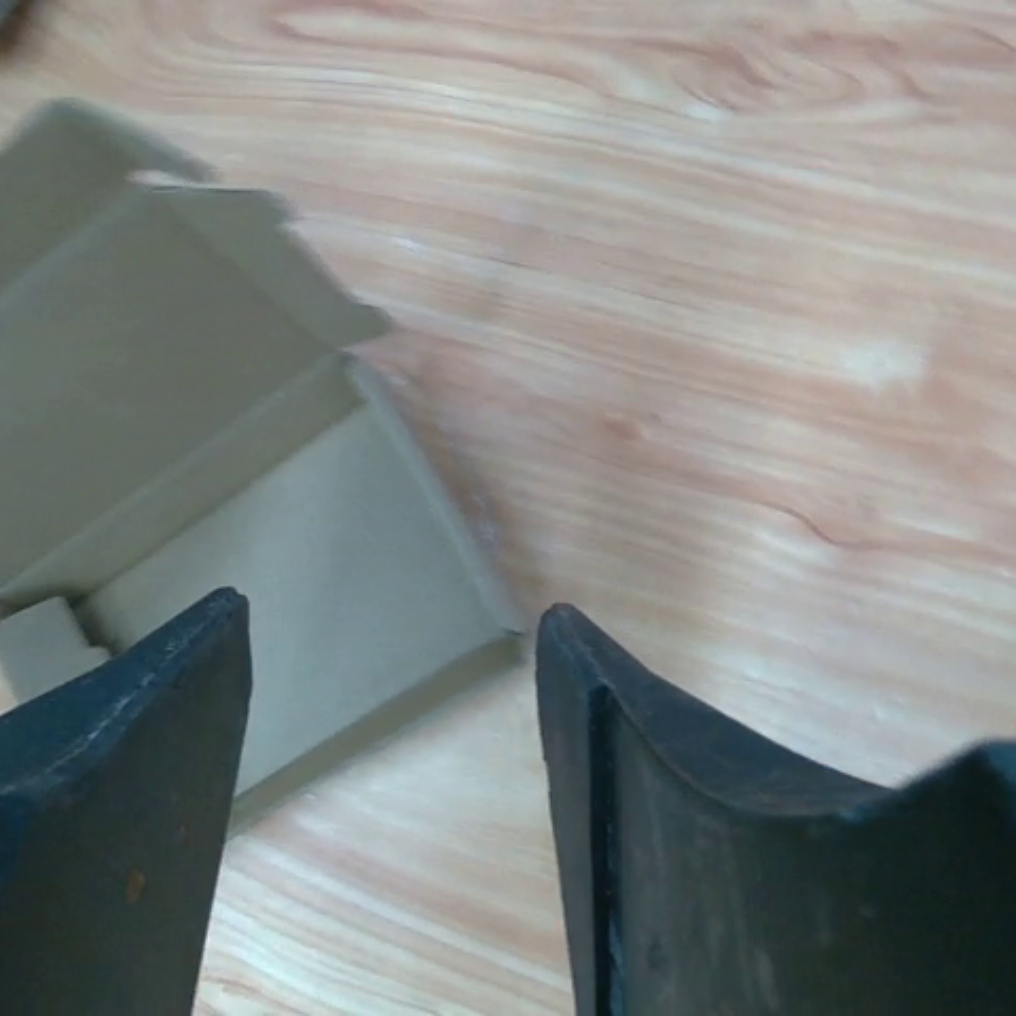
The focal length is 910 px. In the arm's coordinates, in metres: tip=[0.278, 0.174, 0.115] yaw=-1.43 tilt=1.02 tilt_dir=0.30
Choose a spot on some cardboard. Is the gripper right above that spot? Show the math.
Cardboard: at (64, 428)
Going straight down, the gripper lands at: (501, 611)
Gap right in the image ≈ -0.089 m
Gap up in the image ≈ 0.042 m
Image right, in the arm's axes = (cos(yaw), sin(yaw)) = (cos(-1.43), sin(-1.43)) = (0.140, -0.990)
Image up, in the arm's axes = (-sin(yaw), cos(yaw)) = (0.990, 0.140)
Move = gap right · image right + gap up · image up = -0.089 · (0.140, -0.990) + 0.042 · (0.990, 0.140) = (0.029, 0.094) m
Goal = tip + move = (0.278, 0.174) + (0.029, 0.094) = (0.307, 0.268) m
Distance to move = √(0.029² + 0.094²) = 0.098 m
Lined up (within 0.02 m)? 0.098 ≥ 0.02, so no
